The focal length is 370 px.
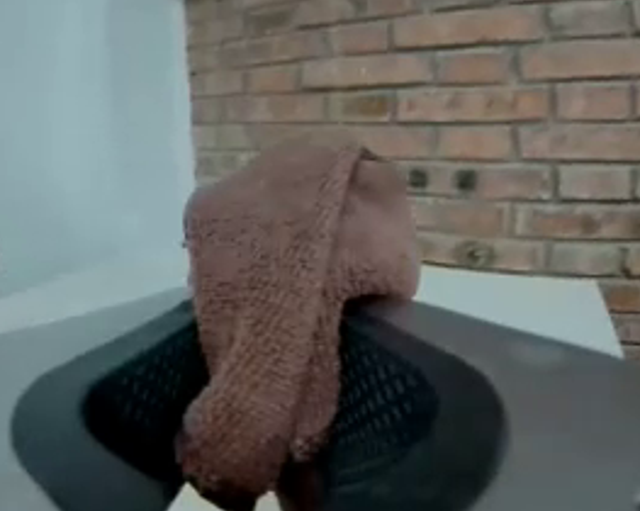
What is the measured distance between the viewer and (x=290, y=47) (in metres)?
0.617

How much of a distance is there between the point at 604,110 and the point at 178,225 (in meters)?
0.858

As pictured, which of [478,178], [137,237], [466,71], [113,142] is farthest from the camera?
[137,237]

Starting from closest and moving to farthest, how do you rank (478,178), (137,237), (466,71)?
(466,71) < (478,178) < (137,237)

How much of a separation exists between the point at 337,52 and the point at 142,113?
17.21 inches

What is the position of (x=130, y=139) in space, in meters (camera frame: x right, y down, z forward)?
(-0.396, -0.221, 0.682)

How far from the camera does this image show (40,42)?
55.6cm

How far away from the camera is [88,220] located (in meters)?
0.658

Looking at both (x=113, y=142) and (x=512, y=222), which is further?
(x=113, y=142)

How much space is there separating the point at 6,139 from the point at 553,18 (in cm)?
99.1

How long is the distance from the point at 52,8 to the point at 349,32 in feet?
2.178

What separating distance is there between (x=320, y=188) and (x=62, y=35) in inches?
34.27

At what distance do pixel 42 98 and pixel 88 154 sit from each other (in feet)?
0.556

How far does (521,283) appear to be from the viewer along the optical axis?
58.8cm

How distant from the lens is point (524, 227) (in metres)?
0.571

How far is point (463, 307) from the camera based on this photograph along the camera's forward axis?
1.792ft

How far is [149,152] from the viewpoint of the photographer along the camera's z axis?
73.3 centimetres

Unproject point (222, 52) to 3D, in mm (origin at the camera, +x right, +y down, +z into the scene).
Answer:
(-205, -423, 682)

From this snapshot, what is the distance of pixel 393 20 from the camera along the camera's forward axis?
20.70 inches

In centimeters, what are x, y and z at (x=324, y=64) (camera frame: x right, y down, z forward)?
(1.6, -33.6, 60.3)

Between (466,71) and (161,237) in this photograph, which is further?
(161,237)

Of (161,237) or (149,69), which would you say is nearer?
(149,69)

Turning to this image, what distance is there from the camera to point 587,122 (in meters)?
0.475
